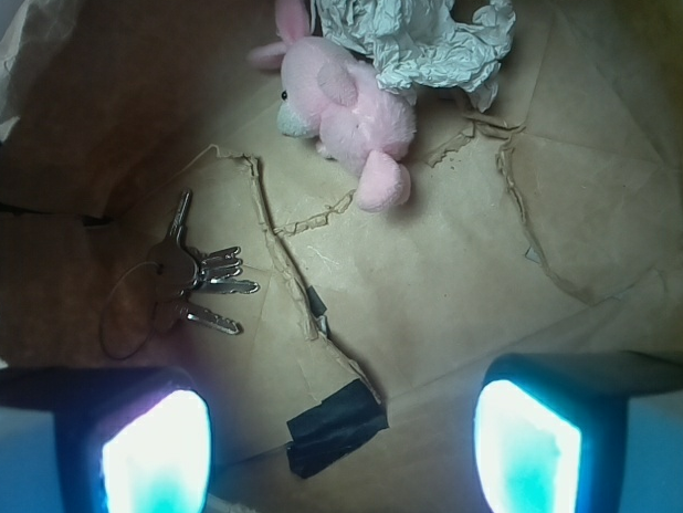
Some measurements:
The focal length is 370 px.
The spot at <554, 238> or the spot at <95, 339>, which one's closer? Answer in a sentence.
From the camera's viewpoint, the closer of the spot at <95, 339> and the spot at <554, 238> is the spot at <554, 238>.
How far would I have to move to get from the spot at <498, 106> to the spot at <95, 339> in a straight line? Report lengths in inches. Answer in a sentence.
Taking depth into account, the spot at <498, 106> and the spot at <95, 339> are 8.5 inches apart.
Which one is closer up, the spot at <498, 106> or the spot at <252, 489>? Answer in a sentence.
Looking at the spot at <498, 106> and the spot at <252, 489>, the camera sits closer to the spot at <498, 106>.
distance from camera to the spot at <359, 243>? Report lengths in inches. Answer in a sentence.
The range from the camera to the spot at <359, 243> is 6.6 inches.
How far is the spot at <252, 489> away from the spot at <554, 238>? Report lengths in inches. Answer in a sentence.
The real-world distance between the spot at <252, 489> and the spot at <554, 238> is approximately 7.3 inches.
